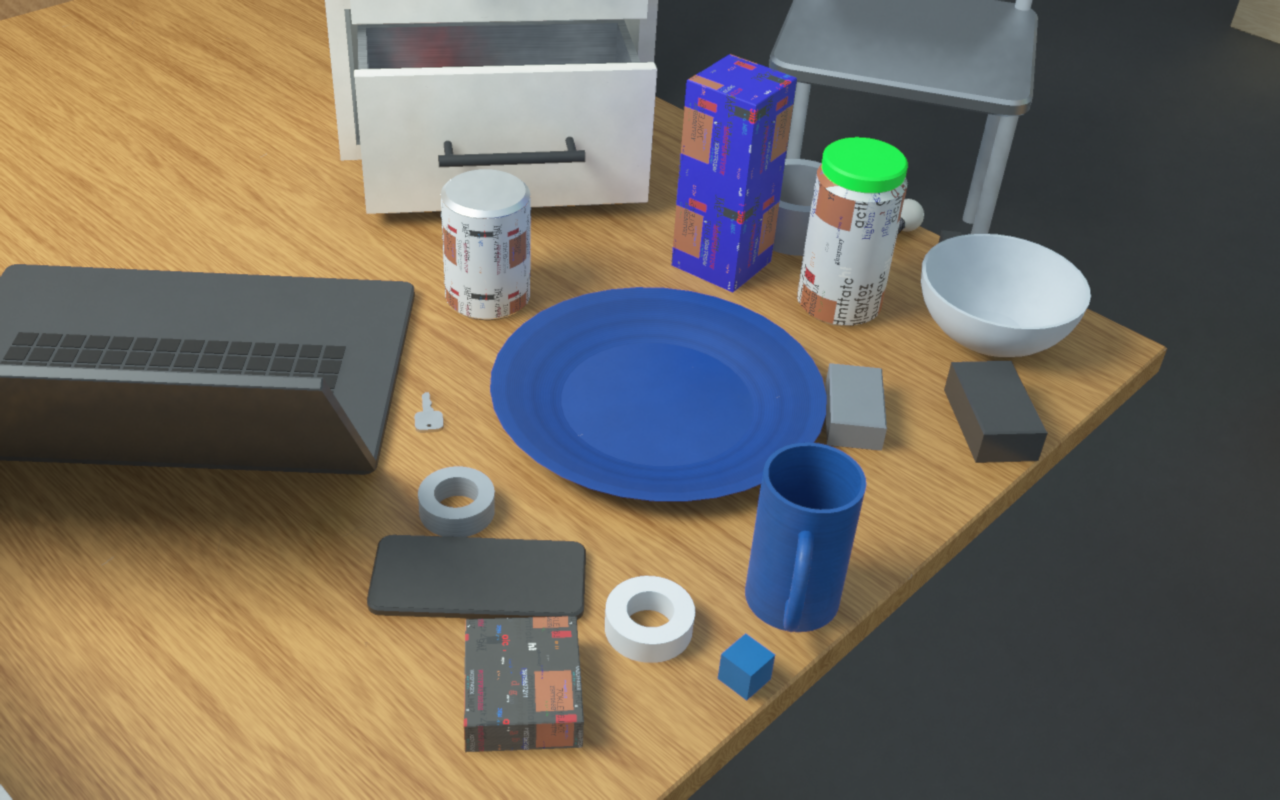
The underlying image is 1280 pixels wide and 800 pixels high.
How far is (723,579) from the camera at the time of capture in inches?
36.78

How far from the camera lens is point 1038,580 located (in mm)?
1985

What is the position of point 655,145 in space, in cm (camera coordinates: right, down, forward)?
(1.6, -26.7, 140.3)

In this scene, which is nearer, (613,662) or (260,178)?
(613,662)

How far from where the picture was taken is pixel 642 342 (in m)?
1.132

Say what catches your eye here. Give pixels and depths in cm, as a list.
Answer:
- key [428, 417]: 104.4 cm

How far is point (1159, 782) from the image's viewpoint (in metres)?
1.721

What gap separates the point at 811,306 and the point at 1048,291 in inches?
8.40

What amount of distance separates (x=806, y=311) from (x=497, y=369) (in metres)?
0.288

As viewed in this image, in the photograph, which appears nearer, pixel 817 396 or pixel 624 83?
pixel 817 396

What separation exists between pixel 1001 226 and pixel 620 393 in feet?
6.136

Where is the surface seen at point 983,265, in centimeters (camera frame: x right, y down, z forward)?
(31.0, -12.1, 120.5)

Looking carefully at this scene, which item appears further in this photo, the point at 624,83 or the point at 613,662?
the point at 624,83

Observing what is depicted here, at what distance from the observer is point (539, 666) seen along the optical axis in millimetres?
832

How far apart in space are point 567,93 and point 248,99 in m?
0.429

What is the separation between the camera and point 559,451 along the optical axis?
1007 mm

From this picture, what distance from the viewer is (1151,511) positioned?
2115 millimetres

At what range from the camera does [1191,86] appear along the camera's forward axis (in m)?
3.311
